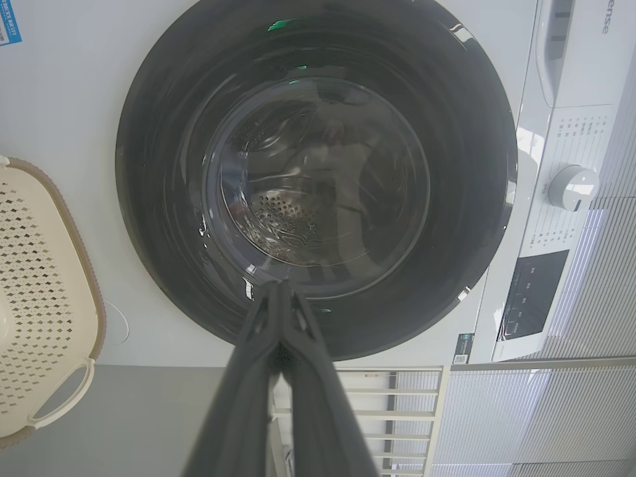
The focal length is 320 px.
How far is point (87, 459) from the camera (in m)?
0.575
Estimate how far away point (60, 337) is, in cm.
44.5
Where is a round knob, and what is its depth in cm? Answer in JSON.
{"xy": [572, 187], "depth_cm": 36.7}
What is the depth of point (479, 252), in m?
0.377
